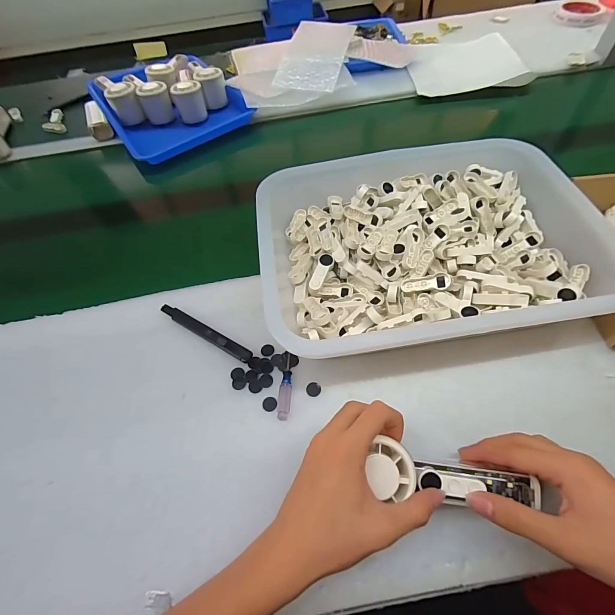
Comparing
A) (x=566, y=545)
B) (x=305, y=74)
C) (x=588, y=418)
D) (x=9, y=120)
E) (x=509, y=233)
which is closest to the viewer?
(x=566, y=545)

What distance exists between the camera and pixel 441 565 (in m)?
0.27

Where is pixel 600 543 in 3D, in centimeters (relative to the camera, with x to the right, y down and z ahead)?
(18.1, 14.6, 21.3)

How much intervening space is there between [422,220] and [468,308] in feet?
0.43

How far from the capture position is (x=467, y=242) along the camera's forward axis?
0.40 m

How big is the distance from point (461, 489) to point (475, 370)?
0.454 feet

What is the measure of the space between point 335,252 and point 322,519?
0.27 meters

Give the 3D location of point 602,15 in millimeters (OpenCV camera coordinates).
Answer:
(664, -657, 771)

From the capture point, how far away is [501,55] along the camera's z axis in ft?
2.26

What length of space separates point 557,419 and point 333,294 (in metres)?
0.25

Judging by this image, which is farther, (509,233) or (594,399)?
(509,233)

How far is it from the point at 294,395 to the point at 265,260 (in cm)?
14.3

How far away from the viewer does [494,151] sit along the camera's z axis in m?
0.45

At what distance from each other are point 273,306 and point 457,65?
699 mm

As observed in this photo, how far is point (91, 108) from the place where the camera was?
0.73 metres

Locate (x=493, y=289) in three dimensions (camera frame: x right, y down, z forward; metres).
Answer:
(0.194, -0.018, 0.358)

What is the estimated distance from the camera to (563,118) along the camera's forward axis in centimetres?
78.7

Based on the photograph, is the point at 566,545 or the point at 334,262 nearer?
the point at 566,545

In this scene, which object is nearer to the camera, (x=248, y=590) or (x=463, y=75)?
(x=248, y=590)

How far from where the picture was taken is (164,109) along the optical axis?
0.67 m

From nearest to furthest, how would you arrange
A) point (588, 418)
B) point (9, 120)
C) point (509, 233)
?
point (588, 418) → point (509, 233) → point (9, 120)

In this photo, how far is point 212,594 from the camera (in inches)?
9.10

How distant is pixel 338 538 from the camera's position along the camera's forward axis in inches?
8.70
